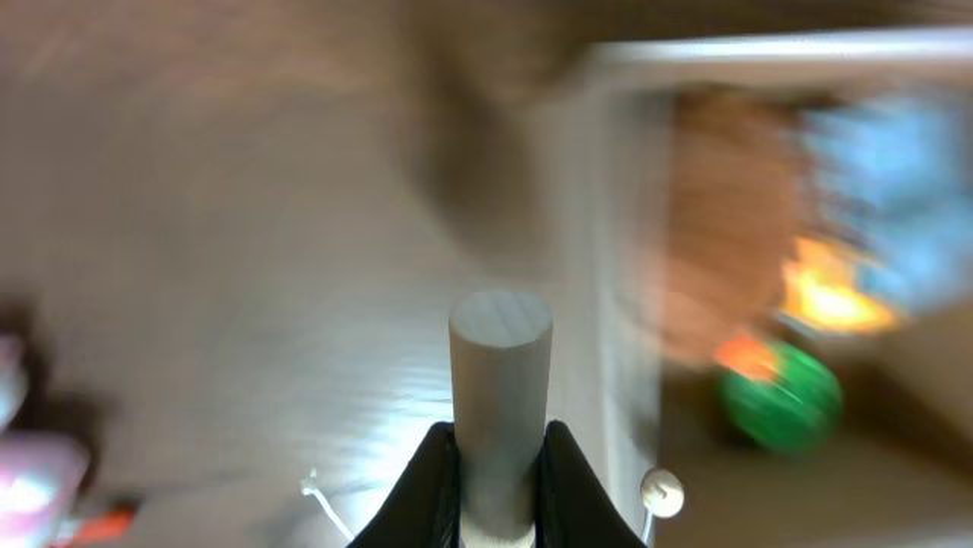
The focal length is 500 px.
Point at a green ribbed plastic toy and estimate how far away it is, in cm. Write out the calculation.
Location: (785, 410)
Endpoints: (751, 437), (812, 360)
Apparent span = √((812 − 751)² + (437 − 360)²) = 98 px
Physical span ≈ 5.1 cm
Depth = focal length × physical span / apparent span = 500 × 5.1 / 98 = 26.0 cm
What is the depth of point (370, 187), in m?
0.237
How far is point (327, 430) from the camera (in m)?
0.251
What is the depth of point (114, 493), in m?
0.240
